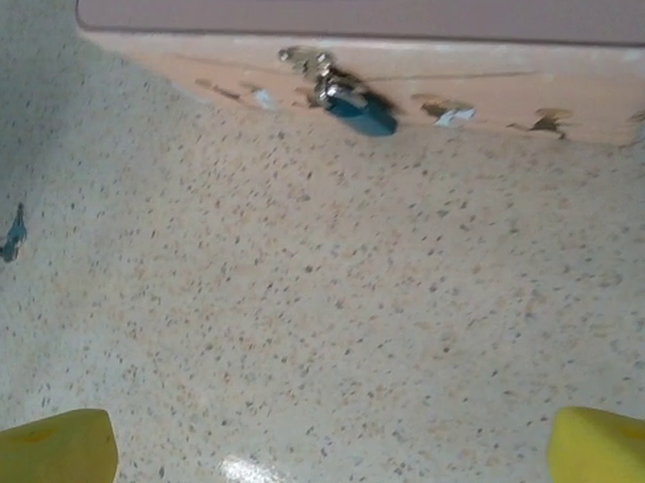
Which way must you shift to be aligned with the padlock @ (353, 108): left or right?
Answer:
right
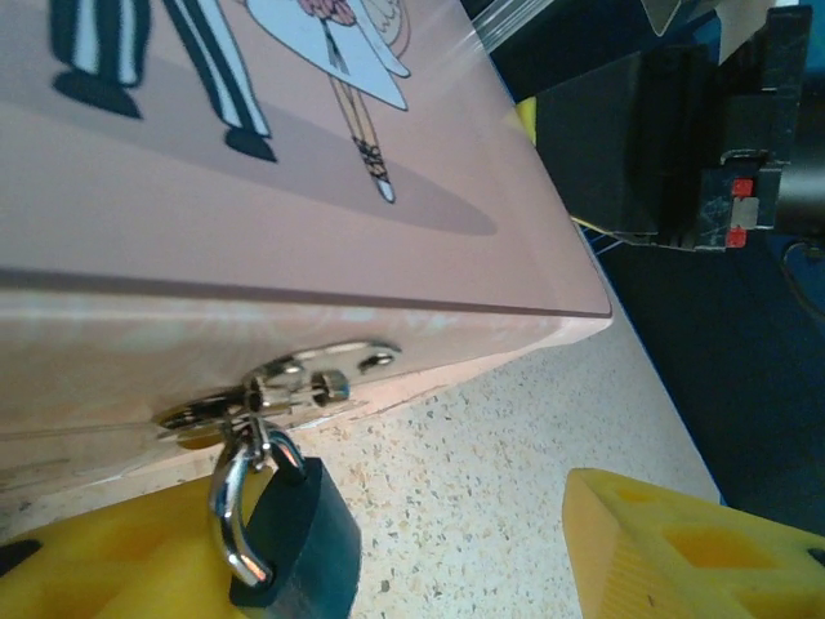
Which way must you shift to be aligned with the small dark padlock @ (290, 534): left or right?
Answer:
left
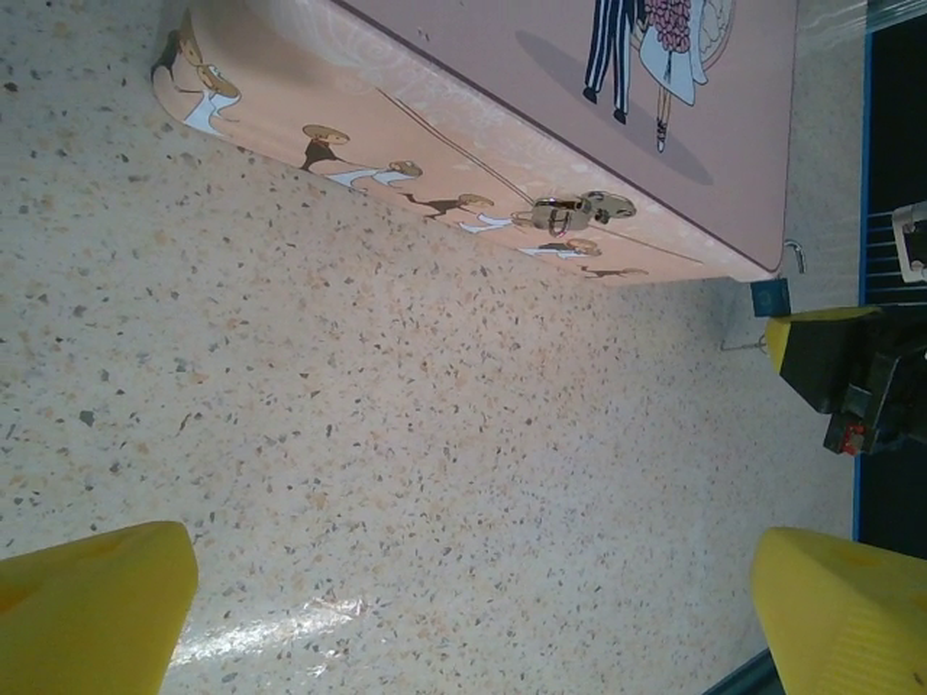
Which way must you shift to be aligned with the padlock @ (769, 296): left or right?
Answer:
right
